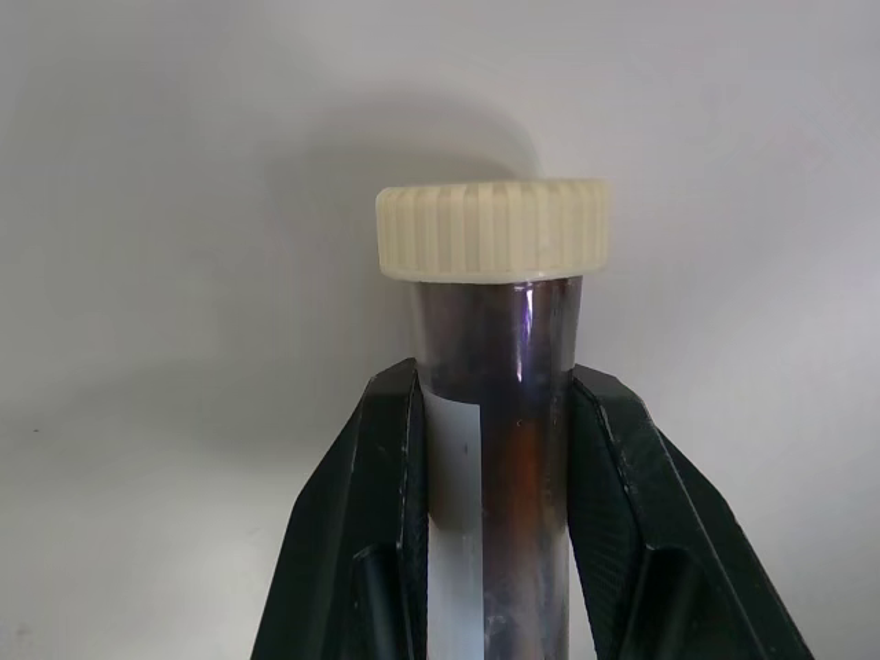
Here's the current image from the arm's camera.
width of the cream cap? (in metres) 0.013 meters
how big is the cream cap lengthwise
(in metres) 0.032 meters
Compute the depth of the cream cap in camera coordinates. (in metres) 0.068 meters
